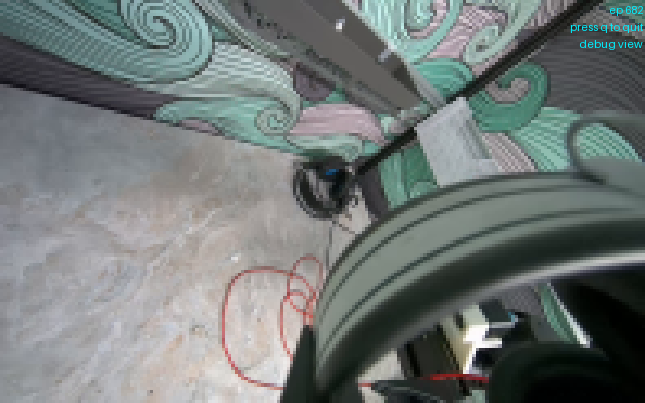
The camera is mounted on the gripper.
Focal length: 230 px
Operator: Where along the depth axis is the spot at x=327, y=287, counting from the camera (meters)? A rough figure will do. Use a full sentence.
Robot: The spot at x=327, y=287 sits 0.08 m from the camera.
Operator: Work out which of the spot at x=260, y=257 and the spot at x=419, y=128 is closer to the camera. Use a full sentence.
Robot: Depth-wise, of the spot at x=260, y=257 and the spot at x=419, y=128, the nearer is the spot at x=260, y=257.
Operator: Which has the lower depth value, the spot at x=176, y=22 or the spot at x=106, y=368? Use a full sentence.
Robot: Of the spot at x=176, y=22 and the spot at x=106, y=368, nearest the camera position is the spot at x=106, y=368.
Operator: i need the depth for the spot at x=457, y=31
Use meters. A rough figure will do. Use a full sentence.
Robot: The spot at x=457, y=31 appears at a camera distance of 0.54 m.
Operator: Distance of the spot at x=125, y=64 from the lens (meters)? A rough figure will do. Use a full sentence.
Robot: The distance from the camera to the spot at x=125, y=64 is 0.42 m.
